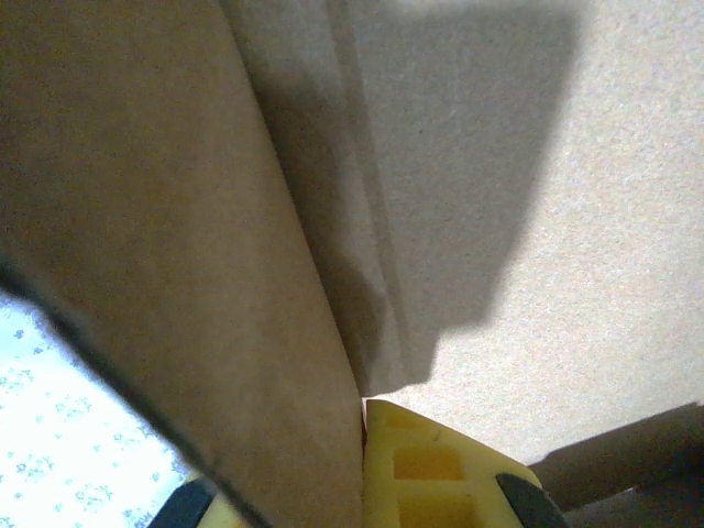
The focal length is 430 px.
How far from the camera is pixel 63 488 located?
0.55m

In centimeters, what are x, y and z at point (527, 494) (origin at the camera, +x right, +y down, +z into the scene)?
(2.4, 3.1, 5.8)

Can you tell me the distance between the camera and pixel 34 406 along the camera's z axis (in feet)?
1.85

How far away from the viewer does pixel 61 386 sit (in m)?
0.57

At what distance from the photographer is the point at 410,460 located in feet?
0.23

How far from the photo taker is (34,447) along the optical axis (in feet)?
1.84

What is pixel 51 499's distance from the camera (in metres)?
0.55

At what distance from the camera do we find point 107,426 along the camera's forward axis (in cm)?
56.1

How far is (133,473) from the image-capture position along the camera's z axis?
1.817ft

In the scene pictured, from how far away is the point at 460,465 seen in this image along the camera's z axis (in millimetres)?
66
